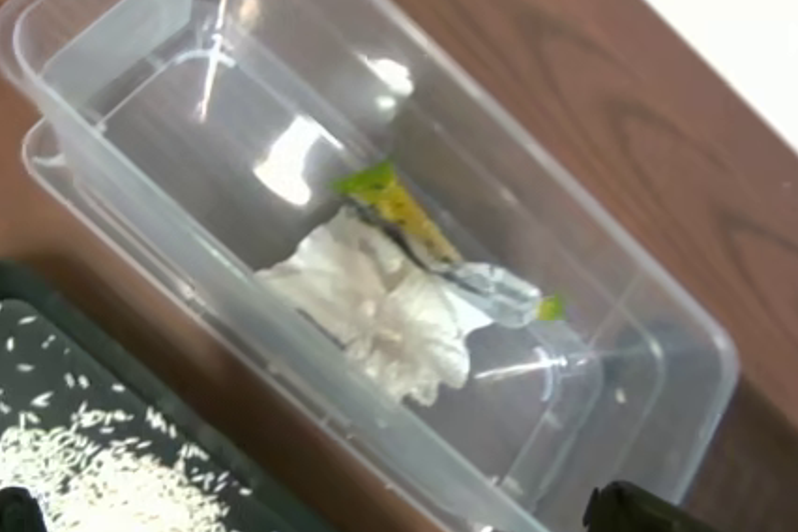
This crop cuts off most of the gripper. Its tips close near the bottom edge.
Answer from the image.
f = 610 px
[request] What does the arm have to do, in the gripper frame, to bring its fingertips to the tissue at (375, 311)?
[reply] right by 3.2 cm, down by 6.3 cm, forward by 19.5 cm
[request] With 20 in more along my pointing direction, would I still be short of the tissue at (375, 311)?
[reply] no
